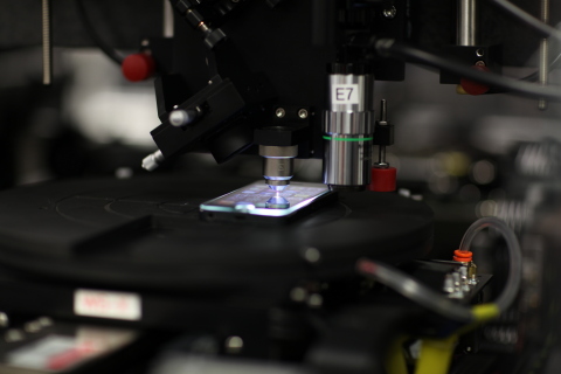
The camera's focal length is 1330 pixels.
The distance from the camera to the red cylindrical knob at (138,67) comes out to 48.5 in.
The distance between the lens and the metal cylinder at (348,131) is 42.6 in.
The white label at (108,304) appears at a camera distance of 38.5 in.
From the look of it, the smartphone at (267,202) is 43.7 in from the camera.
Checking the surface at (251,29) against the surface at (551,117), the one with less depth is the surface at (251,29).
